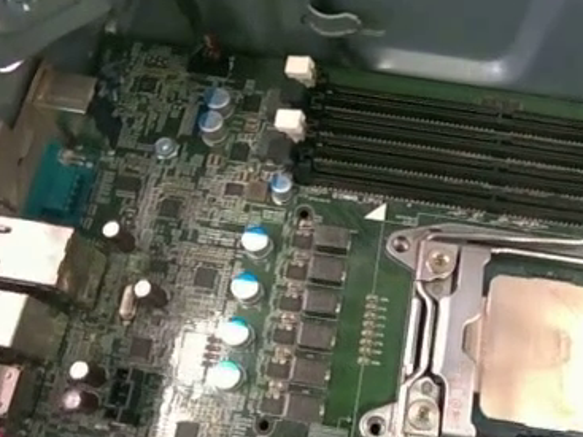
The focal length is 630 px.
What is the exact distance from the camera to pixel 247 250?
201 millimetres

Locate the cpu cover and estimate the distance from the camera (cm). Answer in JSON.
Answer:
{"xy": [431, 315], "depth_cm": 18.5}

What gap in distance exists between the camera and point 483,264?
18.8cm

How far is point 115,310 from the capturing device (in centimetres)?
19.7

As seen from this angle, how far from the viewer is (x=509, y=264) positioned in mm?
190

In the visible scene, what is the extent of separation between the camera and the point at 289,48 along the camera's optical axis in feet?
0.73

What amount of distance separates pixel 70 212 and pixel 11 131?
0.100 feet

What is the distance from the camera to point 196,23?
20.4 cm

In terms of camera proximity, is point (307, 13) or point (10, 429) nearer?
point (10, 429)

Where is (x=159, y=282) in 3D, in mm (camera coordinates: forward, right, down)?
(200, -40, 20)

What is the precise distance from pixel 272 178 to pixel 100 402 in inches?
3.27

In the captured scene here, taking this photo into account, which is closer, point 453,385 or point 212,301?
point 453,385

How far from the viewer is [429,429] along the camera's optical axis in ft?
0.57

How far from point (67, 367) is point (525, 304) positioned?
0.447 ft

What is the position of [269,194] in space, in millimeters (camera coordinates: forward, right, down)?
(207, -7, -8)

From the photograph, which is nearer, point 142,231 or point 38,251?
point 38,251

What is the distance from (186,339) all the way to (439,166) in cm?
9.6

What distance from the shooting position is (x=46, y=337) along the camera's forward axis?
0.607ft
